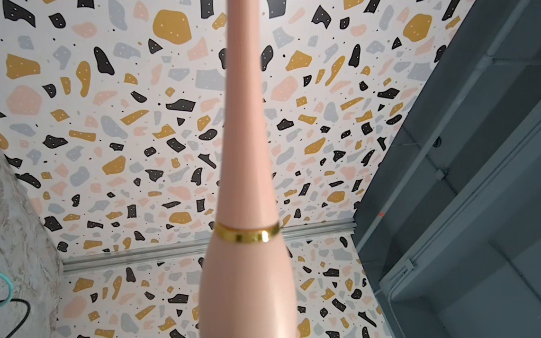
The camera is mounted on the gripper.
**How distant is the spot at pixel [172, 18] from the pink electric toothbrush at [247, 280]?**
Roughly 22.2in.

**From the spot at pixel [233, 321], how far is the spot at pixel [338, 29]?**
About 26.8in apart.

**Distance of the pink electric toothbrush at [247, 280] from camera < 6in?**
yes

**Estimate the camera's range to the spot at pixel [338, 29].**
The camera is 26.2in from the spot at pixel [338, 29].

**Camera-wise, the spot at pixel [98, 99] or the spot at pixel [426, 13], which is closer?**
Looks like the spot at pixel [98, 99].

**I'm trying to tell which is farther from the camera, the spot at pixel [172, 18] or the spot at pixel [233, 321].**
The spot at pixel [172, 18] is more distant.

